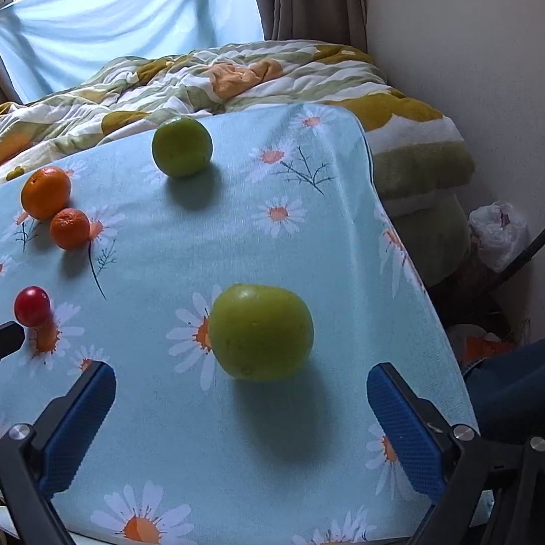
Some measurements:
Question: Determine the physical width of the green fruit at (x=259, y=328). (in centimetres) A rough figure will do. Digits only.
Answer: 5

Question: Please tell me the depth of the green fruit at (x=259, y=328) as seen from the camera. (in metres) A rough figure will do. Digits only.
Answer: 0.13

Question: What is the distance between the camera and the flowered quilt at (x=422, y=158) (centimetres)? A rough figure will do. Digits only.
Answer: 38

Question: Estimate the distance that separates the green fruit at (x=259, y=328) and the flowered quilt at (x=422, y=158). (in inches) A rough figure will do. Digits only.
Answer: 16

